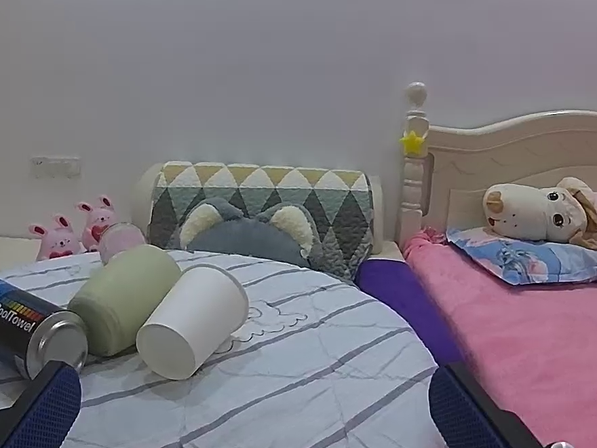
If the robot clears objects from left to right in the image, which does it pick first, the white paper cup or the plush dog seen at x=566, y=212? the white paper cup
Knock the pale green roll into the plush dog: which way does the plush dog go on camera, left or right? right
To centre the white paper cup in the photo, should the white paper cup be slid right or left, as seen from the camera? right
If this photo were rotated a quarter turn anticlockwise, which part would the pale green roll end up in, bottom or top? bottom
